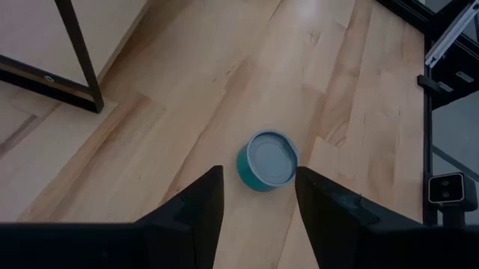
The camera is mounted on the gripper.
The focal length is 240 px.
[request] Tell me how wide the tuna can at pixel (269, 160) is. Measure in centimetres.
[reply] Approximately 7.0 cm.
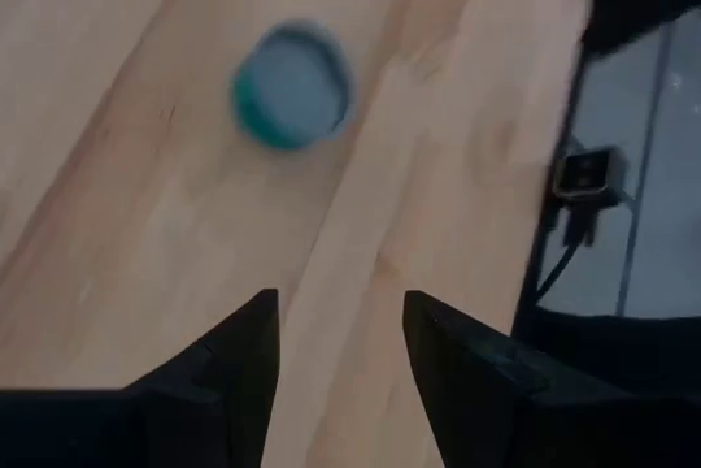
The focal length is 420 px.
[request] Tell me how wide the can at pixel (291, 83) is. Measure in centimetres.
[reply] Approximately 6.3 cm.
